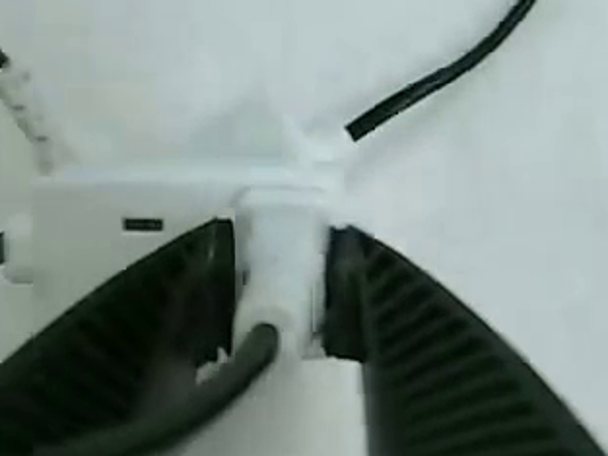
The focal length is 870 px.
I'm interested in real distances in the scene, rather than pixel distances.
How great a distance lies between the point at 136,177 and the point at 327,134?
52 millimetres

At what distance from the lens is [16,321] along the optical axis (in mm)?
199

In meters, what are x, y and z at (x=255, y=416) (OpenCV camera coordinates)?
(-0.010, 0.038, 0.181)

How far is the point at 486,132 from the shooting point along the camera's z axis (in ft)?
0.583

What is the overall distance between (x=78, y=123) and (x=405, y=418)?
13.1 centimetres

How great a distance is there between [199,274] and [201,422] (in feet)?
0.092

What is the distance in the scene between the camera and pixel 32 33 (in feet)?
0.692

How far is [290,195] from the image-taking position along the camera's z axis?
145 mm

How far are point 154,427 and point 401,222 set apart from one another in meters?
0.095

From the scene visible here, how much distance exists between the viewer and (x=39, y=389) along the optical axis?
0.325ft

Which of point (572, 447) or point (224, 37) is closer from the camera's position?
point (572, 447)

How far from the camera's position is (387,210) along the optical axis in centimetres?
18.0

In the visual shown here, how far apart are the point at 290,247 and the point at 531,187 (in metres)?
0.064

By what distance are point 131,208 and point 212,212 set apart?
0.55 inches

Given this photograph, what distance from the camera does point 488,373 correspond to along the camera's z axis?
0.102 meters

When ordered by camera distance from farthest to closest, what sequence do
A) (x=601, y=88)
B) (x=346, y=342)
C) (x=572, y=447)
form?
(x=601, y=88) > (x=346, y=342) > (x=572, y=447)

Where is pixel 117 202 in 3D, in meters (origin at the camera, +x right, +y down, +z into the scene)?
(-0.032, -0.004, 0.149)

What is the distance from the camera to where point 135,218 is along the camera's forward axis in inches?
5.85

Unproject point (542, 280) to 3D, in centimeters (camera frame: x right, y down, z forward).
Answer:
(4.6, 1.0, 17.1)

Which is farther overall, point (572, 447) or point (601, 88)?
point (601, 88)

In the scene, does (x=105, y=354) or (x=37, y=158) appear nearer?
(x=105, y=354)

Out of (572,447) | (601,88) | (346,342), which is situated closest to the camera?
(572,447)

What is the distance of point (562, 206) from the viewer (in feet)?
0.564
